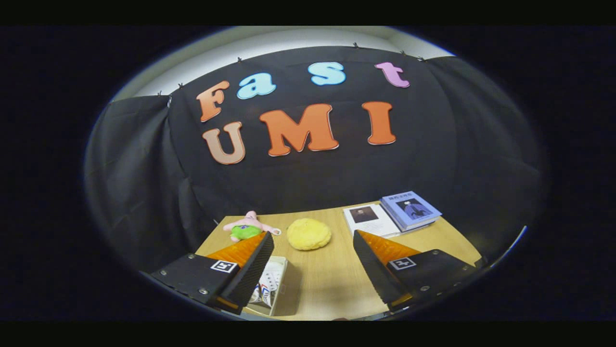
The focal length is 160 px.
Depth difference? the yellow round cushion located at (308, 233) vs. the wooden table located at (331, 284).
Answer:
5.0 inches
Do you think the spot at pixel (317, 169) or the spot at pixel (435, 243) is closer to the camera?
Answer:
the spot at pixel (435, 243)
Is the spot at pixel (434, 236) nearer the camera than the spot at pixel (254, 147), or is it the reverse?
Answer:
the spot at pixel (434, 236)
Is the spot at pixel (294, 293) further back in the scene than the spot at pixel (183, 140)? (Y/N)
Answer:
N
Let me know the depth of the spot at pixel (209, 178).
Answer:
34.2 inches
